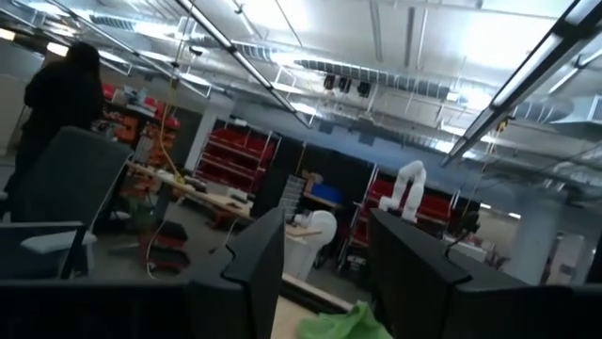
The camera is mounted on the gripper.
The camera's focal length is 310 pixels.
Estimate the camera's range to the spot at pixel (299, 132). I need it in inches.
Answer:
Approximately 195.0 in
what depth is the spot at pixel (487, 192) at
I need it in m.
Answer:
Approximately 4.399 m
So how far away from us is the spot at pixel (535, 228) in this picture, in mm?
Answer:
Approximately 4155 mm
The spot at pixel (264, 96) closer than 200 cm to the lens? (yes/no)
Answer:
No
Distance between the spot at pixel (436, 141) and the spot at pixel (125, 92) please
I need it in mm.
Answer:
Approximately 4083 mm
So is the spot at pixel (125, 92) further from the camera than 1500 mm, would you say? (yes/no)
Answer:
Yes
